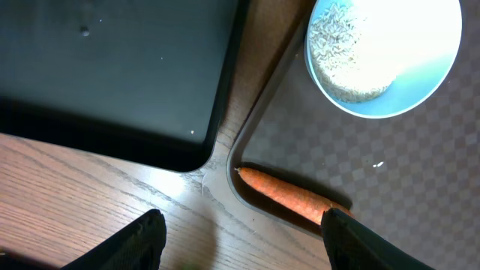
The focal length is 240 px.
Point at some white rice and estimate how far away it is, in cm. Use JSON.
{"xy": [355, 76], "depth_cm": 21.4}
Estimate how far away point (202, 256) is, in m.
0.270
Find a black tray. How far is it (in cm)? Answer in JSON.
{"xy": [115, 93], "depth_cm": 22.4}
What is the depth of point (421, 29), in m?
0.203
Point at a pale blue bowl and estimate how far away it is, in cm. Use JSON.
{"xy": [433, 22], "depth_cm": 19.4}
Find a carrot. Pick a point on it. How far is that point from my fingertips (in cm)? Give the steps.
Where the fingertips would meet: at (239, 221), depth ≈ 9.5 cm
Carrot: at (304, 202), depth ≈ 23.5 cm
Ahead = object depth − fingertip depth = 23.5 − 9.5 = 14.0 cm
Right of the fingertips ≈ 6.1 cm
Down from the fingertips ≈ 3.1 cm
Straight-line distance = √(ahead² + right² + down²) = √(14.0² + 6.1² + 3.1²) = 15.6 cm
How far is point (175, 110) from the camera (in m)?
0.229
